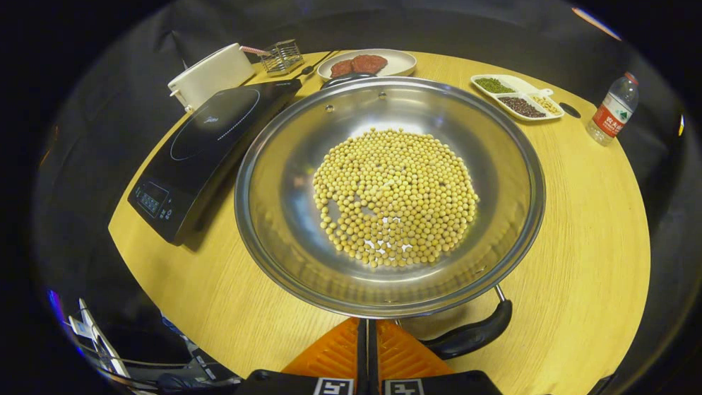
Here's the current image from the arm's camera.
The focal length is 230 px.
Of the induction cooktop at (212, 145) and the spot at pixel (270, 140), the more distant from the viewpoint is the induction cooktop at (212, 145).
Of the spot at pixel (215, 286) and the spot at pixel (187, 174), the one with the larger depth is the spot at pixel (187, 174).
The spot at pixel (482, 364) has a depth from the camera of 0.121m.
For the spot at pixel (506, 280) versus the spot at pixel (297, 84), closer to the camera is the spot at pixel (506, 280).
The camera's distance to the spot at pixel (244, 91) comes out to 0.367m.
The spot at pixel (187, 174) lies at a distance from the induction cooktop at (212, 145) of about 0.059m.
